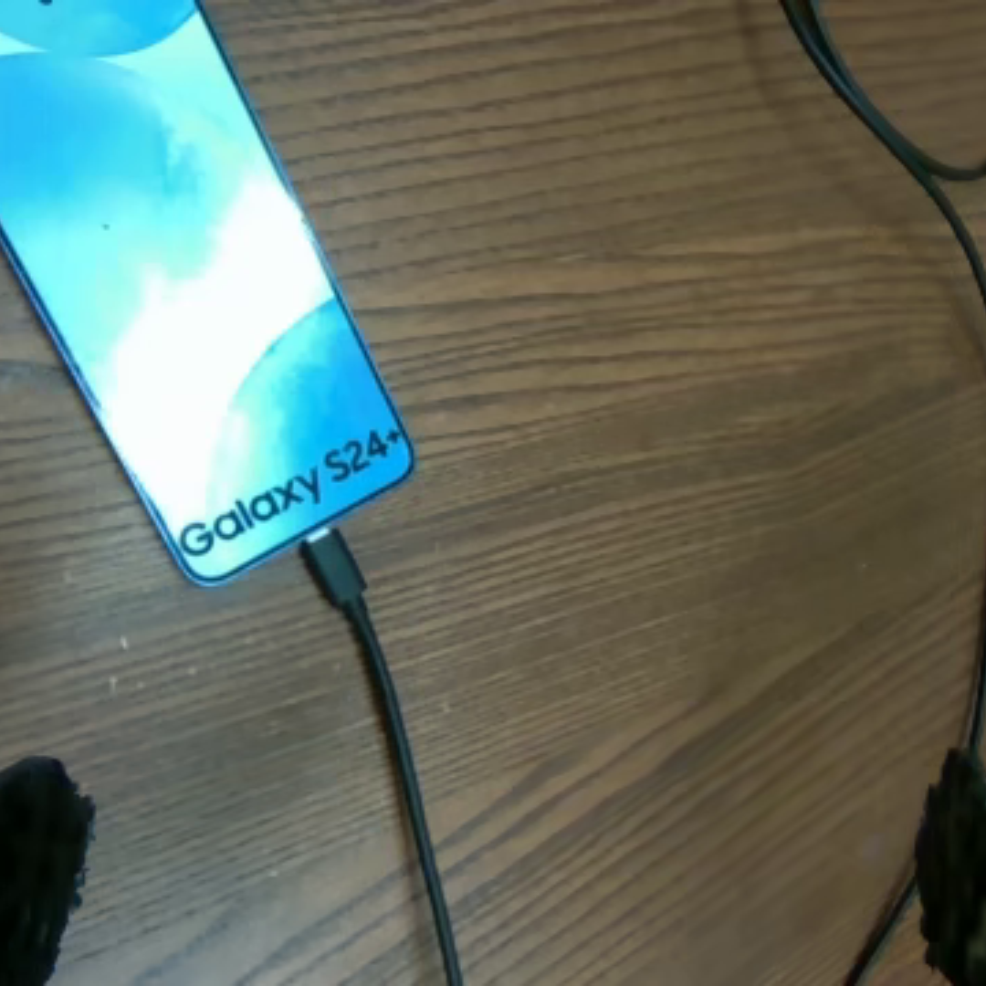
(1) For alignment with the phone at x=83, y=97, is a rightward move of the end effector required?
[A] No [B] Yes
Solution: [A] No
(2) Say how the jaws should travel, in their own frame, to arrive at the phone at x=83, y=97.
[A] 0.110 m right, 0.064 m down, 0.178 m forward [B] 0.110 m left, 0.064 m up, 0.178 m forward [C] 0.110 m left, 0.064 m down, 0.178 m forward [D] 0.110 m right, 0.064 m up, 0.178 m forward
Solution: [B] 0.110 m left, 0.064 m up, 0.178 m forward
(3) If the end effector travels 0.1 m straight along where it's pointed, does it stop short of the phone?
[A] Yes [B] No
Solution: [A] Yes
